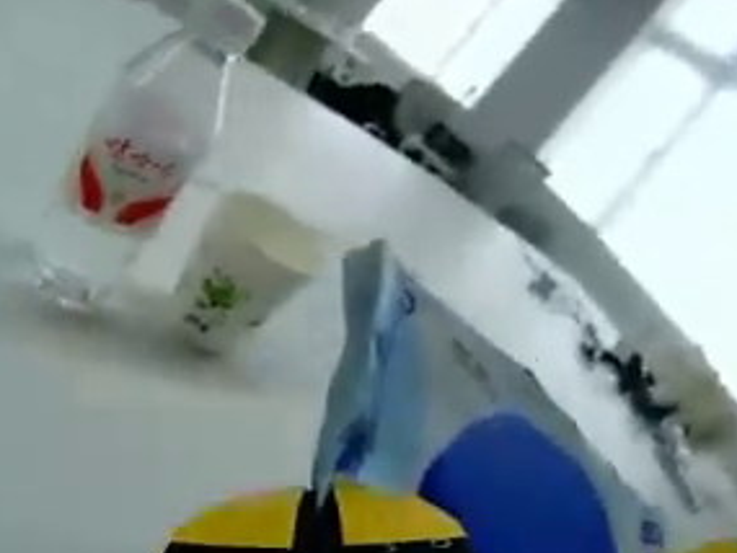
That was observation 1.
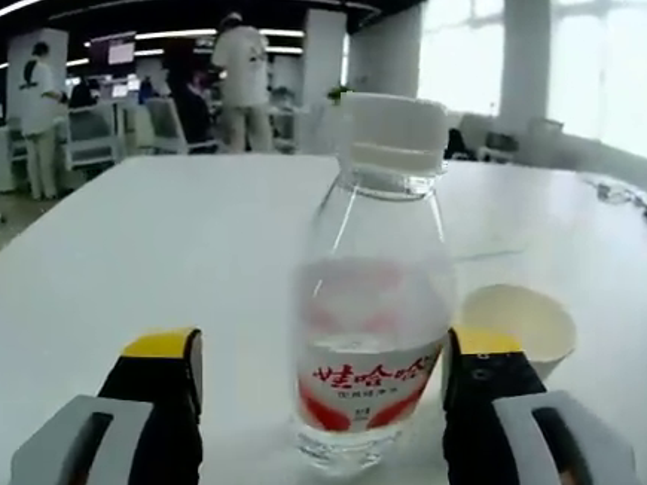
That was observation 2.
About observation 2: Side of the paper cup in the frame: right.
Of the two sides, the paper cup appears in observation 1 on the left.
